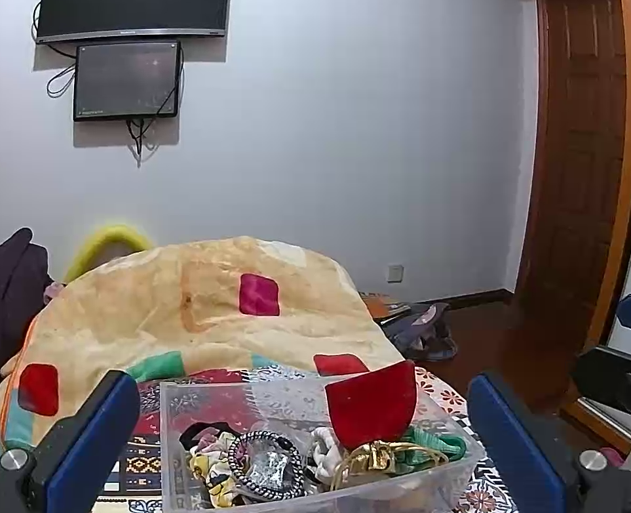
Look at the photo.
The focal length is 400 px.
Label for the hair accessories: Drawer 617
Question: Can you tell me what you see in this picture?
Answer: I see a clear plastic box of hair ties and small accessories in front of a bed with a patterned blanket, with two dark screens on the wall and a brown door to the right.

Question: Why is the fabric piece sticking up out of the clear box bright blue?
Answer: It isn't blue; the fabric piece sticking up out of the box is red.

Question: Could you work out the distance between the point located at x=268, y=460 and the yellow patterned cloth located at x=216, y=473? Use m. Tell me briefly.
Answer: Looks like 0.043 m.

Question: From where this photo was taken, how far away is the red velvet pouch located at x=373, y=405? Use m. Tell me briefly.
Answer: 0.293 m or so.

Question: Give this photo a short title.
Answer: Box of Accessories by the Bed

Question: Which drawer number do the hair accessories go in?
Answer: Drawer 617

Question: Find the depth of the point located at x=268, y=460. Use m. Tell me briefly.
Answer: About 0.283 m.

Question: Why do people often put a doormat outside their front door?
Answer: It lets people wipe dirt and water off their shoes before they come inside.

